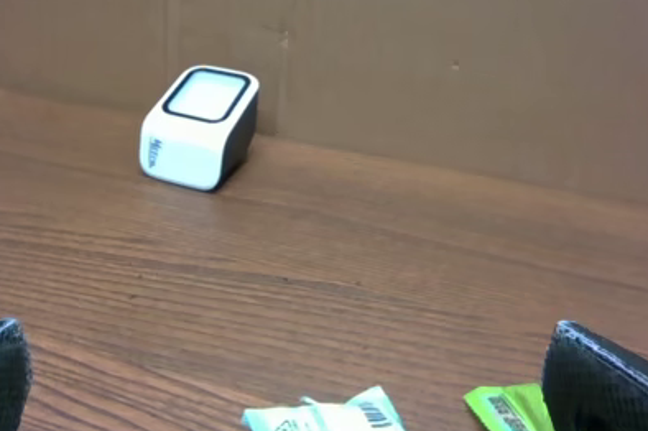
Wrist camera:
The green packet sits 27.0 centimeters from the gripper's fingertips.
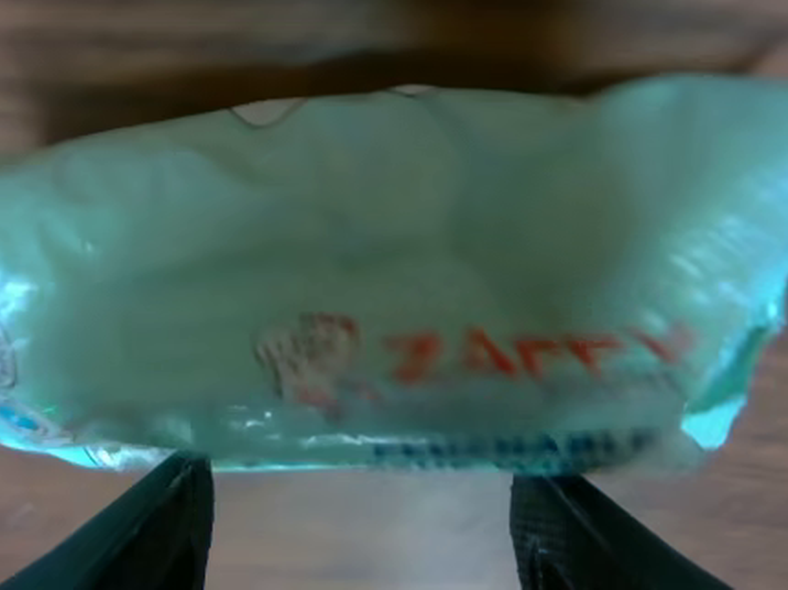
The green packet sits 3.8 centimeters from the gripper's fingertips.
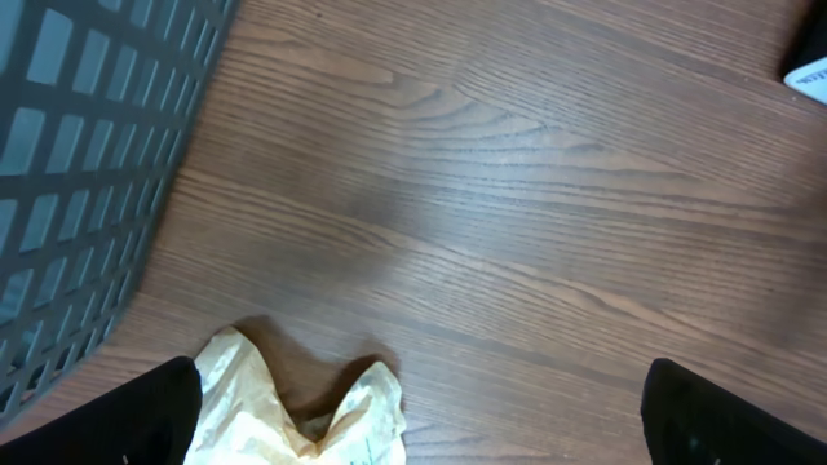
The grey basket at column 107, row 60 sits 19.6 centimeters from the gripper's fingertips.
